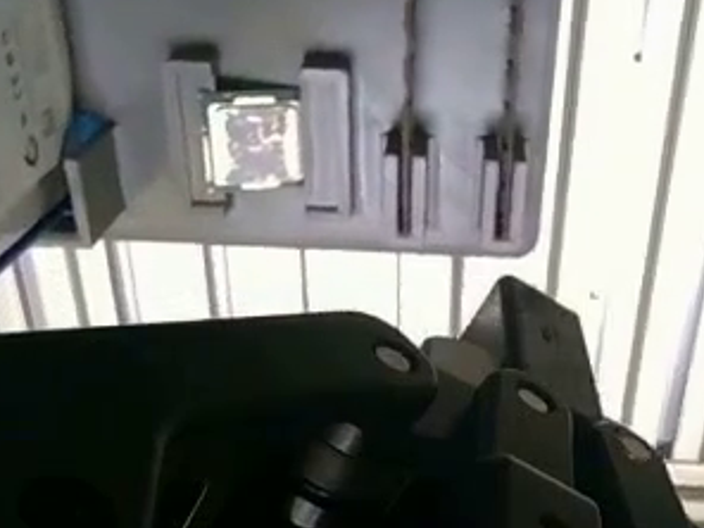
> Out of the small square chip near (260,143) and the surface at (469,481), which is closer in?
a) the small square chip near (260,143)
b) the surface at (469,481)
b
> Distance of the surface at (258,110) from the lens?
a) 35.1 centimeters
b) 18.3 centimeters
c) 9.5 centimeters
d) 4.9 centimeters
a
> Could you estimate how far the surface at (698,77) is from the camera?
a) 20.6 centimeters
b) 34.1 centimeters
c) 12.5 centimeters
b
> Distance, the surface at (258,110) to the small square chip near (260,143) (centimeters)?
1.2 centimeters
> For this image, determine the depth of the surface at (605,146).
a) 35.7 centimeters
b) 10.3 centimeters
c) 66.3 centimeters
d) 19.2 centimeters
a
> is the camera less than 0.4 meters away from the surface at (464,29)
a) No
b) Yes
b
